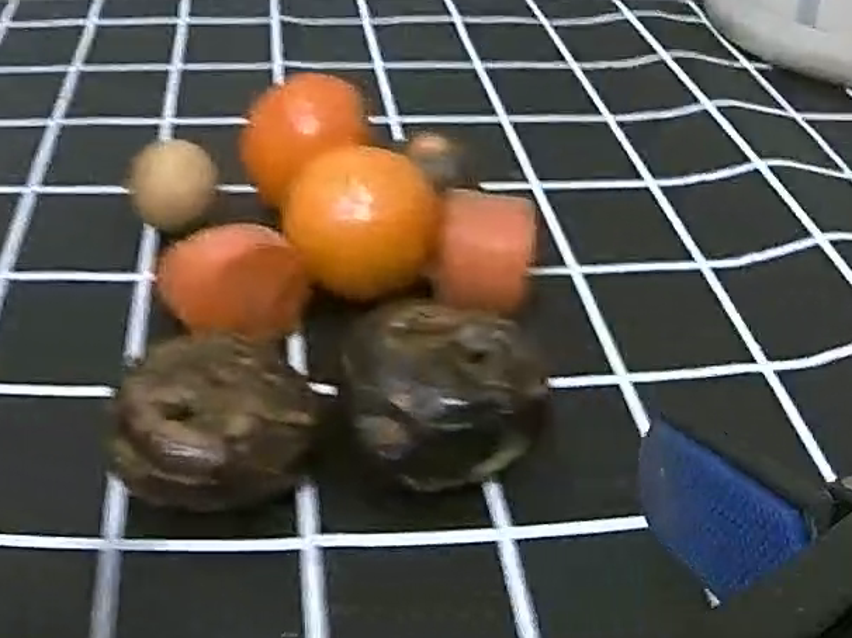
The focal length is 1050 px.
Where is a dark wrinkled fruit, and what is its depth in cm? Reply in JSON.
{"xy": [218, 427], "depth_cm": 19.2}
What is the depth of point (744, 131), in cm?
34.4
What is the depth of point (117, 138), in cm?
34.4
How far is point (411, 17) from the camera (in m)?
0.443
